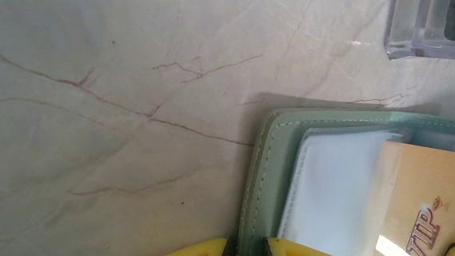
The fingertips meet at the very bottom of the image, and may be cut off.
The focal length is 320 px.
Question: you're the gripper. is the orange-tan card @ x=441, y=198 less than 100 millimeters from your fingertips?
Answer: Yes.

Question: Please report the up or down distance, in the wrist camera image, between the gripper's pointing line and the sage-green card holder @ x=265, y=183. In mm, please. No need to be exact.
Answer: 22 up

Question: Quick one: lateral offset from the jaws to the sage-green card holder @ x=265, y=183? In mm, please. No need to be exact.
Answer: 5 to the right

